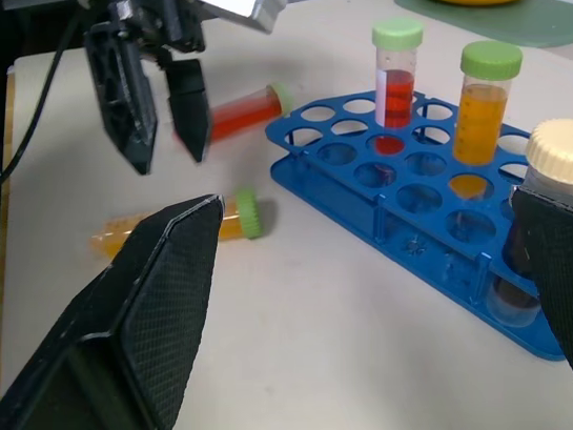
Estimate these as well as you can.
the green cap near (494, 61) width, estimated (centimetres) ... 3.2
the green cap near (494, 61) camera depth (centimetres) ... 22.9
